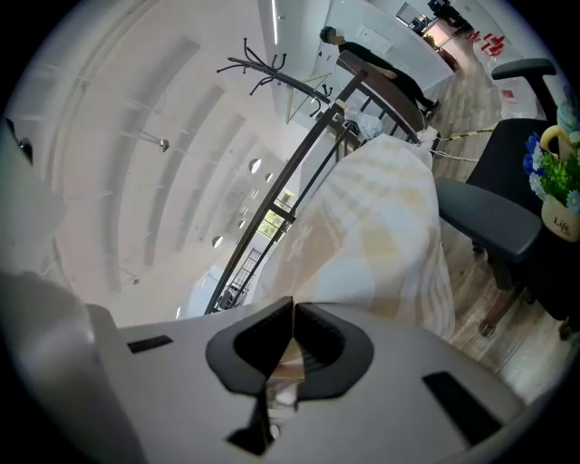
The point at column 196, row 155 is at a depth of 2.4 meters.
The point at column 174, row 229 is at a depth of 3.0 meters.
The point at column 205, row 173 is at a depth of 2.9 meters.
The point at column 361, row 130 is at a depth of 0.6 meters.
